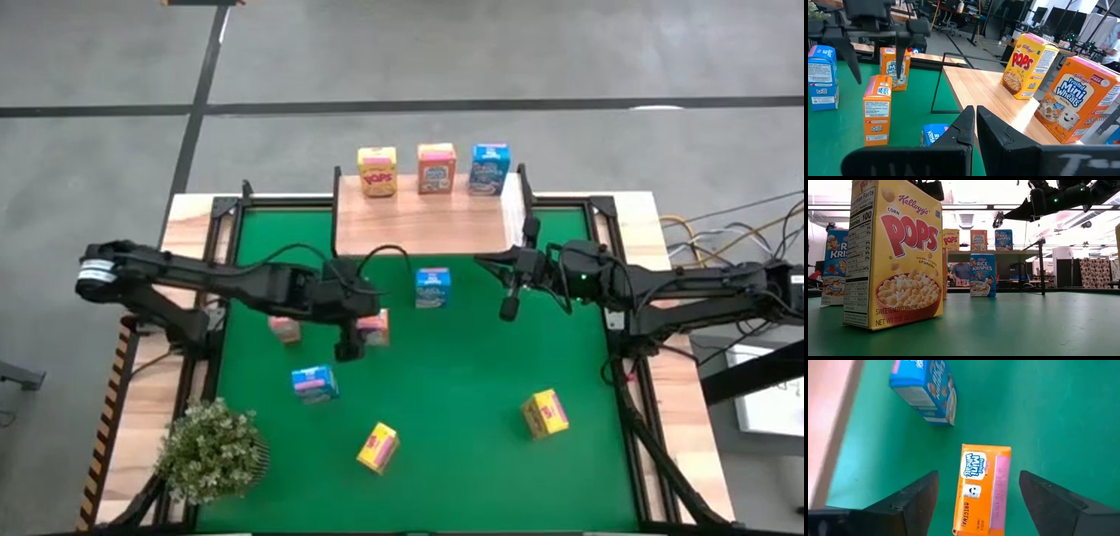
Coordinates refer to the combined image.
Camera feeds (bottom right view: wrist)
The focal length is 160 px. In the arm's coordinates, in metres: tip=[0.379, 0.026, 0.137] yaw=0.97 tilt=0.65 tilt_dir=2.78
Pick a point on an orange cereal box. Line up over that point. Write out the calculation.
Orange cereal box: at (982, 489)
Going straight down, the gripper lands at: (981, 478)
Gap right in the picture ≈ 0.001 m
Gap up in the picture ≈ -0.008 m
Picture right, in the arm's axes = (cos(yaw), sin(yaw)) = (cos(0.97), sin(0.97)) = (0.565, 0.825)
Picture up, in the arm's axes = (-sin(yaw), cos(yaw)) = (-0.825, 0.565)
Move = gap right × picture right + gap up × picture up = 0.001 × (0.565, 0.825) + (-0.008) × (-0.825, 0.565) = (0.007, -0.004) m
New position = tip + move = (0.379, 0.026) + (0.007, -0.004) = (0.386, 0.022) m
Distance to move = √(0.007² + (-0.004)²) = 0.008 m
Lined up before the move (within 0.02 m)? 0.008 < 0.02, so yes
